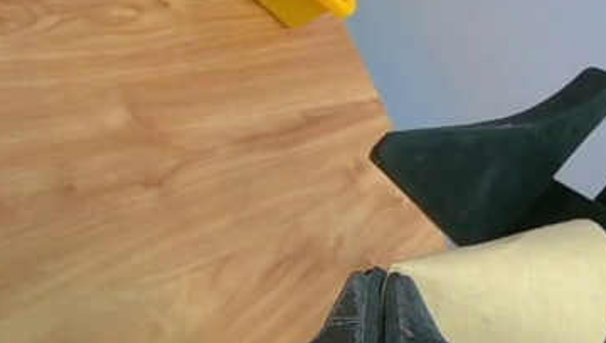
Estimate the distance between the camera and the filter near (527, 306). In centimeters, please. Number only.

16.6

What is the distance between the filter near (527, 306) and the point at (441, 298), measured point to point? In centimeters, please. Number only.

2.2

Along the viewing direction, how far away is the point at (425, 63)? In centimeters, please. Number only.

78.4

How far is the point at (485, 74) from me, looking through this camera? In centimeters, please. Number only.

75.4

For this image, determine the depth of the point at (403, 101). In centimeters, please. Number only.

80.5

